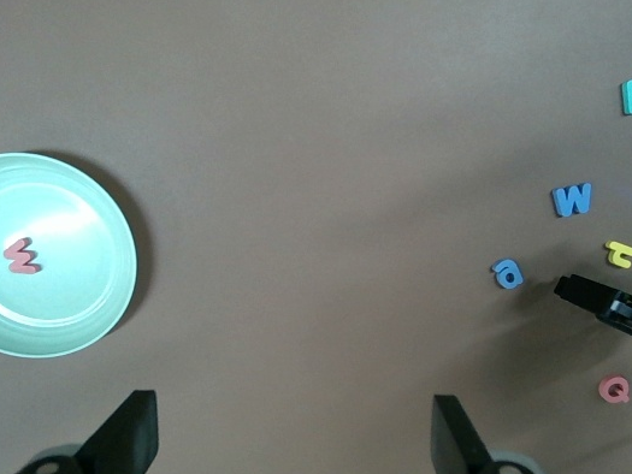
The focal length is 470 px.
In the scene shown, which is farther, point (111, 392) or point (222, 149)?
point (111, 392)

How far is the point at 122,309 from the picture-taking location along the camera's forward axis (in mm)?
457

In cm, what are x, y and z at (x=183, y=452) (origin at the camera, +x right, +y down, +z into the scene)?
(-14.8, 24.1, 51.9)

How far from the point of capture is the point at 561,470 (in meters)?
0.56

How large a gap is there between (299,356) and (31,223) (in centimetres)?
29.9

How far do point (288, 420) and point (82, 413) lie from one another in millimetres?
222

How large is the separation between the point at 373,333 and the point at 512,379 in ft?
0.57

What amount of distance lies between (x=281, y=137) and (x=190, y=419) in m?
0.32

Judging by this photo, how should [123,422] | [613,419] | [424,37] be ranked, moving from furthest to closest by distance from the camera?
1. [613,419]
2. [424,37]
3. [123,422]

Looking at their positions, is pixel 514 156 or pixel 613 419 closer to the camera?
pixel 514 156

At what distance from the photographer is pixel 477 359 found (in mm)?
522

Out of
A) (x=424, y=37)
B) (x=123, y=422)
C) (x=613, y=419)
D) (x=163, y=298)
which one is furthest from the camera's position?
(x=613, y=419)

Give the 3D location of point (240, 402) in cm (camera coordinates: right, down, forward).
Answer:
(-8.3, 18.2, 51.2)

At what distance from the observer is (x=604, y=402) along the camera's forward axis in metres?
0.54

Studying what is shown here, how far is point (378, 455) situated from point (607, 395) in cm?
27.7

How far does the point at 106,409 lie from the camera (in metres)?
0.50

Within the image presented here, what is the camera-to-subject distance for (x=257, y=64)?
17.71 inches

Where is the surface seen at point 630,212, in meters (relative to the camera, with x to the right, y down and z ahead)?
(0.345, -0.027, 0.501)

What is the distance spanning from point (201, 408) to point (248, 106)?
12.81 inches

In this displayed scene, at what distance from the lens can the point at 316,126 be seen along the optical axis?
0.46 m

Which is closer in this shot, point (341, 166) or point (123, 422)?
point (123, 422)

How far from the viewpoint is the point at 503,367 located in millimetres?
525

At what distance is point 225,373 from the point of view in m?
0.50
